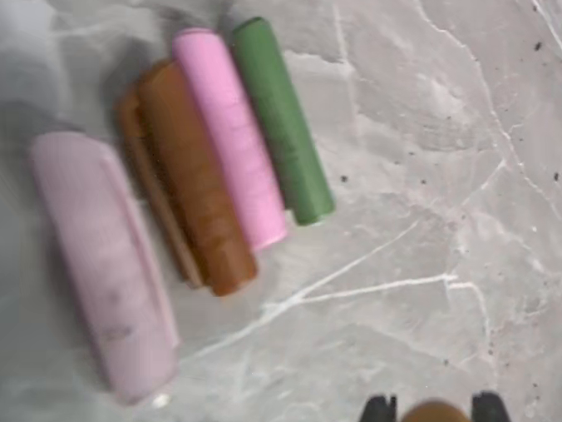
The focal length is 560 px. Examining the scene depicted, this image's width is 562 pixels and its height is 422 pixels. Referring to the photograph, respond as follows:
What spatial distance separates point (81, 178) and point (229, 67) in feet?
0.150

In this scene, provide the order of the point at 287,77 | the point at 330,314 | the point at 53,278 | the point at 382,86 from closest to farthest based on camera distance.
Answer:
the point at 53,278 → the point at 287,77 → the point at 330,314 → the point at 382,86

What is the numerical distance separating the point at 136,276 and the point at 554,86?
0.942 ft

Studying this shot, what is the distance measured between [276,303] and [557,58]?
0.865 ft

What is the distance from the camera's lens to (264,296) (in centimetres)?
17.8

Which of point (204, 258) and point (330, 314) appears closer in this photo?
point (204, 258)

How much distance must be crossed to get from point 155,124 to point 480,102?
17.4 centimetres

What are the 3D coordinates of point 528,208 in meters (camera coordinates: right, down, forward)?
(0.134, 0.001, 0.288)

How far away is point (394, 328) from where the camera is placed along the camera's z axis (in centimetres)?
21.3

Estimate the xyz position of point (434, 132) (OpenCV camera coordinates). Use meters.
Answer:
(0.066, -0.031, 0.236)

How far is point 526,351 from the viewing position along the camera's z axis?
273mm

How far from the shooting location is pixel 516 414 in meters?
0.262

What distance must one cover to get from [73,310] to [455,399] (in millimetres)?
153

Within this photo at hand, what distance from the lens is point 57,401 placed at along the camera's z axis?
0.145 metres

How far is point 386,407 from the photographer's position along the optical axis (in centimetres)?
8.4

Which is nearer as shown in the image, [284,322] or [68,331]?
[68,331]

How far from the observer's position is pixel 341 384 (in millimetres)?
195

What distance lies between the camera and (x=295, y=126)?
0.167m

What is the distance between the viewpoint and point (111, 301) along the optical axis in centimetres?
14.1

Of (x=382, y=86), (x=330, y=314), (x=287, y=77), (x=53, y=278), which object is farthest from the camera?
(x=382, y=86)

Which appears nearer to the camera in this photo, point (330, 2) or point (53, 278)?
point (53, 278)

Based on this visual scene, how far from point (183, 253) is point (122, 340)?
2.5 centimetres

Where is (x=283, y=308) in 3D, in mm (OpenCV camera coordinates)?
(3, 27, 183)
